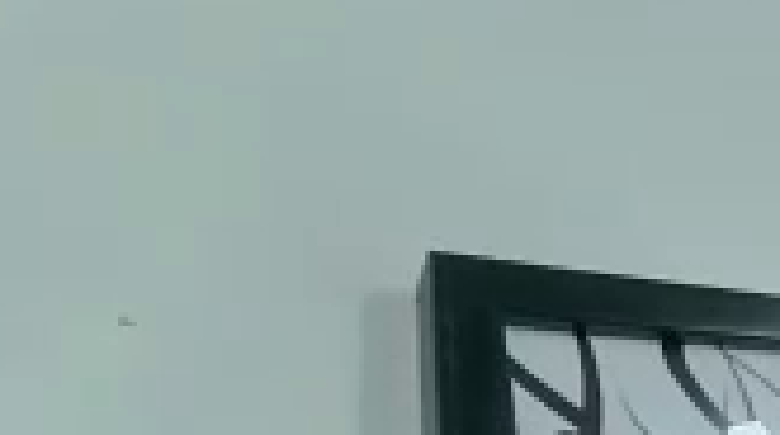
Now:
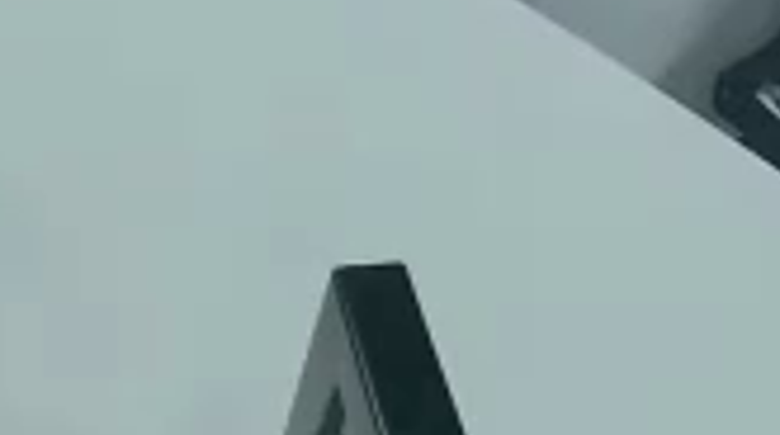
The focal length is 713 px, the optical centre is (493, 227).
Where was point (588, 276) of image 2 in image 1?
[646, 42]
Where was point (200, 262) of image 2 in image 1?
[214, 72]
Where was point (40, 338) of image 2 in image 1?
[37, 177]
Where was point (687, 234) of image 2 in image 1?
[727, 2]
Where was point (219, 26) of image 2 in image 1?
out of view
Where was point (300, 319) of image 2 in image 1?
[349, 109]
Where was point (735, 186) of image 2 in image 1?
out of view
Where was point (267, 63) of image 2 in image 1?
out of view
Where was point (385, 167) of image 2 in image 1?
out of view
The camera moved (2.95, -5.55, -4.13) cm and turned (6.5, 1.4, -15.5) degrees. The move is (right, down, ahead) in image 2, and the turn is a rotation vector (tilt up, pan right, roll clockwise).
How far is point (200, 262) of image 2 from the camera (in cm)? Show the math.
Same point in image 1: (214, 72)
Lens distortion: too large to triangulate
Depth ≈ 24.1 cm
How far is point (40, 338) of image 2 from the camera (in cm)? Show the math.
Same point in image 1: (37, 177)
Lens distortion: too large to triangulate
Depth ≈ 18.8 cm
